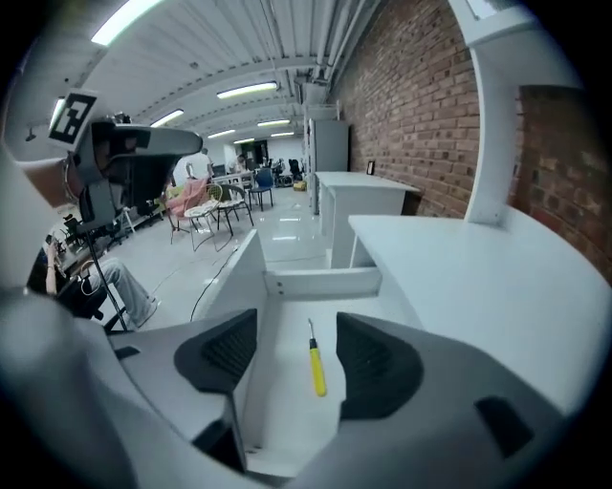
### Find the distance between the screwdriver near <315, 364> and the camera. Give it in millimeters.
205 mm

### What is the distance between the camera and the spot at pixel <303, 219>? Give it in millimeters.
2275 mm

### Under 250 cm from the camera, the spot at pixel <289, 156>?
no

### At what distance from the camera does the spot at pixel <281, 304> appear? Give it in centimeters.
32.0 cm

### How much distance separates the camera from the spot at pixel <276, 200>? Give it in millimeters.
3363 mm

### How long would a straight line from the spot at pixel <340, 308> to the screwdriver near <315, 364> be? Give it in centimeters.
12.9 cm

